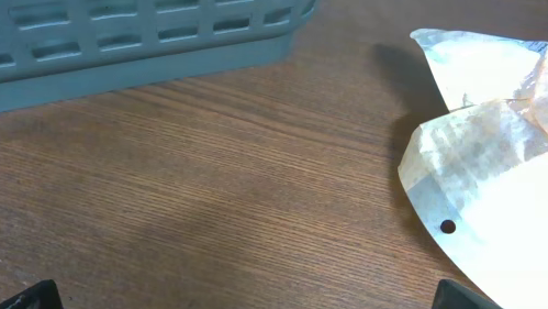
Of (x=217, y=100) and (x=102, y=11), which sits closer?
(x=102, y=11)

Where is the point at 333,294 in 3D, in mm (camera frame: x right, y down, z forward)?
(33, 78, 199)

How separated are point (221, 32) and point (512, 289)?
237 mm

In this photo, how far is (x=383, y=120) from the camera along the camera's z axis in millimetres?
286

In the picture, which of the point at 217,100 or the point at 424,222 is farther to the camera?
the point at 217,100

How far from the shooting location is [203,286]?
0.189 meters

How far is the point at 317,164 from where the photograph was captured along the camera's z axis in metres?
0.250

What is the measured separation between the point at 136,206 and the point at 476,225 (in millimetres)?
193

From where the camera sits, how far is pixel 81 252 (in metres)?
0.188

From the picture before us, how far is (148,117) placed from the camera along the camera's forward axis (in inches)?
9.88

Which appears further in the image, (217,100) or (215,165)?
(217,100)

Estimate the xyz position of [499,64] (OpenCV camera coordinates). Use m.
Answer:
(0.148, -0.059, 0.247)

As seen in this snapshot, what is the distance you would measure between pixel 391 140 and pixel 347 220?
81 millimetres

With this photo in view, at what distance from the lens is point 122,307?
0.577 ft

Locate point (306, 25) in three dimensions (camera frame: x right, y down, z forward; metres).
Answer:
(0.031, -0.122, 0.345)

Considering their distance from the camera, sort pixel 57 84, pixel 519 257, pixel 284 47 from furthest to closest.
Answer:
pixel 284 47 > pixel 57 84 > pixel 519 257

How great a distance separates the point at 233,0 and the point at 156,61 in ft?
0.227

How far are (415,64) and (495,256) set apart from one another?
194 mm

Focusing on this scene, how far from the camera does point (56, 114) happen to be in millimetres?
239

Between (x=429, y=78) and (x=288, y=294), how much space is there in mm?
233

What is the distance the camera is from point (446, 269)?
0.218 meters

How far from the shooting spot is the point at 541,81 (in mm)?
235

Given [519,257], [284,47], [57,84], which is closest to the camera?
[519,257]
